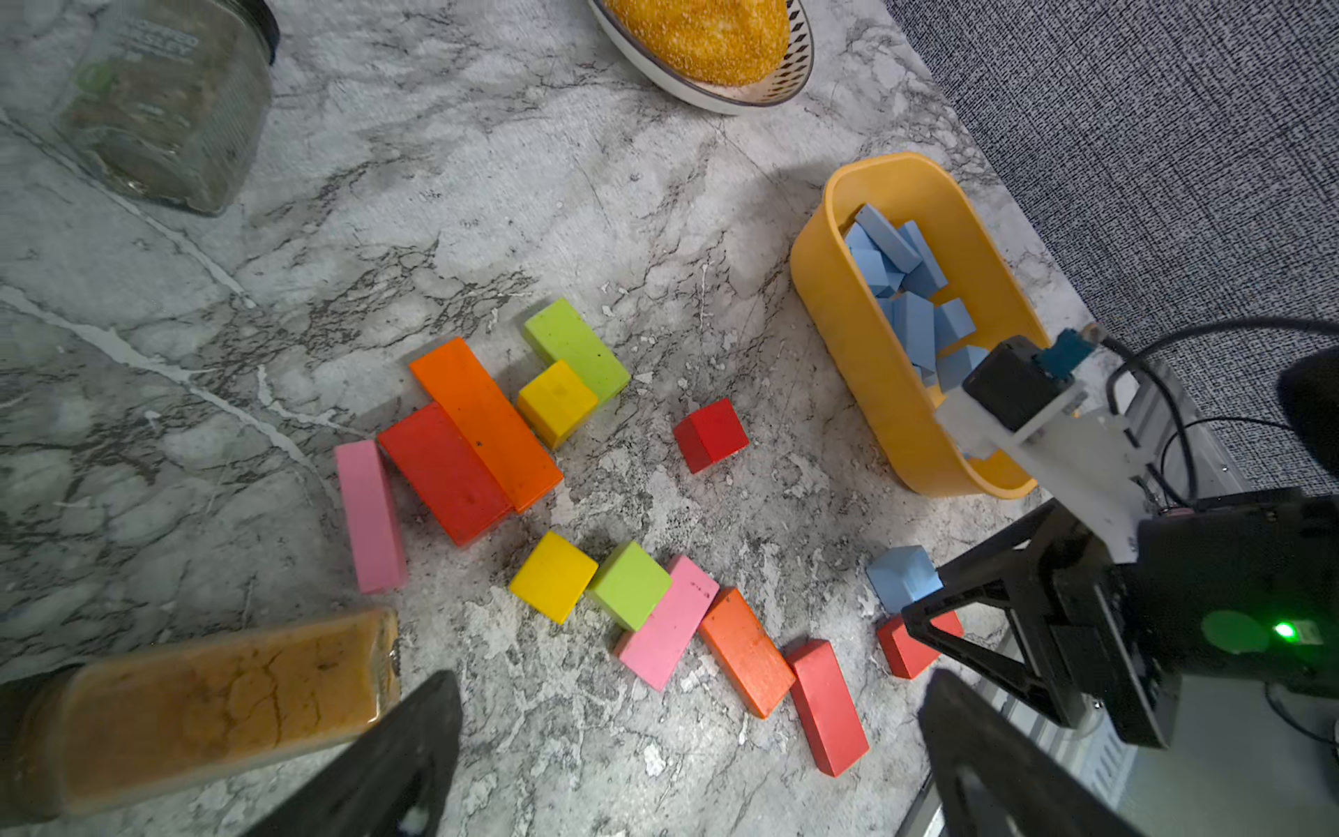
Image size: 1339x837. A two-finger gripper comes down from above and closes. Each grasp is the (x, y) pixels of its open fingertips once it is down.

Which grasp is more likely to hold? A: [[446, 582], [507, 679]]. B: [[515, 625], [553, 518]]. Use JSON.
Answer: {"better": "B", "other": "misses"}

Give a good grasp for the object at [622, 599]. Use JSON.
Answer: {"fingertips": [[577, 644], [599, 520]]}

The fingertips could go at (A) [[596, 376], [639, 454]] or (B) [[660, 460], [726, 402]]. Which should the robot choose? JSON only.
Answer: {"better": "B", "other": "misses"}

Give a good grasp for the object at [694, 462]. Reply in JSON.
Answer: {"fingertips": [[674, 389], [725, 495]]}

